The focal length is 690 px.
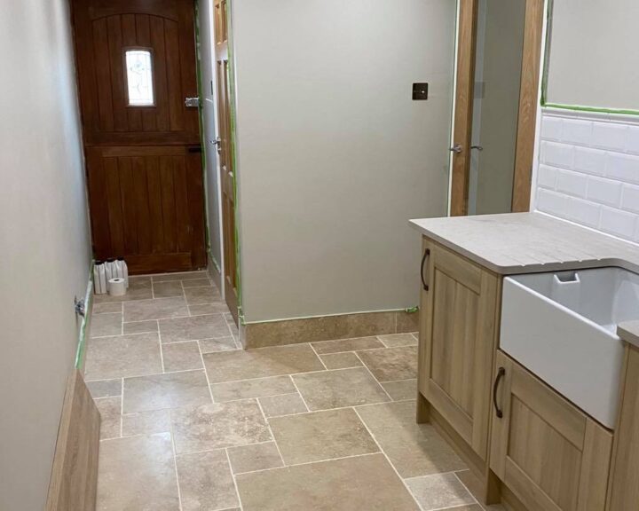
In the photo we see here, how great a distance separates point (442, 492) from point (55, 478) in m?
1.38

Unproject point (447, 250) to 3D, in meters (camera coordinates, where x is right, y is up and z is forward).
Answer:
(0.49, 0.02, 2.61)

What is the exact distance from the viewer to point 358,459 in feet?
9.17

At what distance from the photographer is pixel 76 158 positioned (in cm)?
447

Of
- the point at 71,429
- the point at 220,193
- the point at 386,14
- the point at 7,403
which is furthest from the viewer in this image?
the point at 220,193

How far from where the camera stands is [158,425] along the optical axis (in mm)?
3062

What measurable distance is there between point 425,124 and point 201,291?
6.91 ft

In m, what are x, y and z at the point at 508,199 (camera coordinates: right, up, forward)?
(1.18, 0.35, 4.29)

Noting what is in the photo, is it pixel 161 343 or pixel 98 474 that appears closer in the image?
pixel 98 474

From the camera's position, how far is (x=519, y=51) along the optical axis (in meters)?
4.04

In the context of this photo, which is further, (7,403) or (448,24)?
(448,24)

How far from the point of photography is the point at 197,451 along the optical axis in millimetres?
2854

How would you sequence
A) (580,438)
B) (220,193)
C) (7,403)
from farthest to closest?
1. (220,193)
2. (580,438)
3. (7,403)

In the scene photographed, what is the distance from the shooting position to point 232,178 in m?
3.95

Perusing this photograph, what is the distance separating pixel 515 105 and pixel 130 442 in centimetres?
285

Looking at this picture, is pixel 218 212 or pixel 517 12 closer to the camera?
pixel 517 12

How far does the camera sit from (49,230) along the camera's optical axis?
2646mm

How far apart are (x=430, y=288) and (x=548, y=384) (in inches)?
33.6

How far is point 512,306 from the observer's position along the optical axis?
219 centimetres

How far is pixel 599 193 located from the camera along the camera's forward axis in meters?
2.61

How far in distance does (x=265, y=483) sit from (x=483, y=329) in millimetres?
1019

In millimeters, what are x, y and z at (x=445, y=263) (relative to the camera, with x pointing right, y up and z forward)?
(484, -29, 2631)

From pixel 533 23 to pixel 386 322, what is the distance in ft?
6.23
